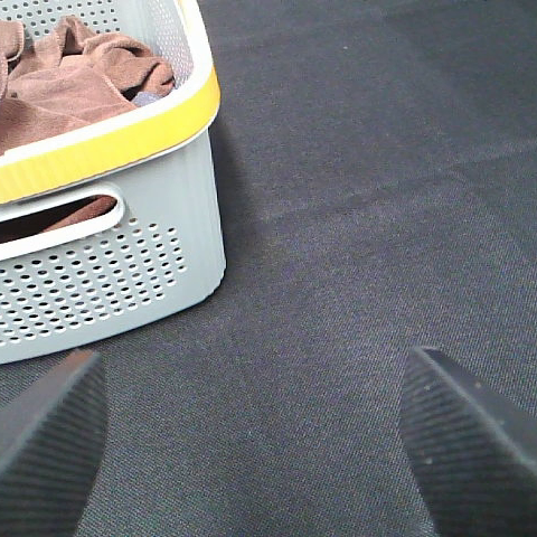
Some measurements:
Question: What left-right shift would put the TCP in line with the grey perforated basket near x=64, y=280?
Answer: left by 0.115 meters

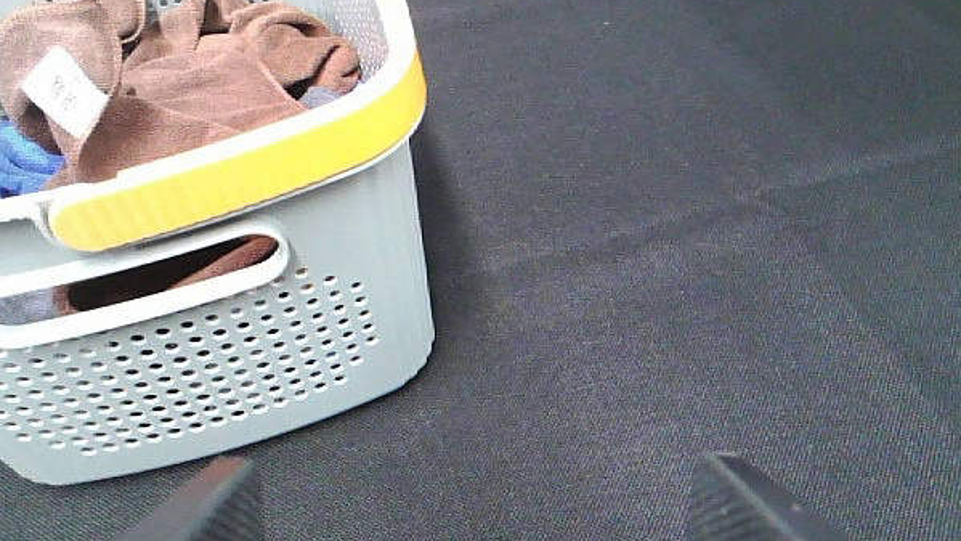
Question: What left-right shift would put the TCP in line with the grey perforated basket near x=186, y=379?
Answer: left by 0.125 meters

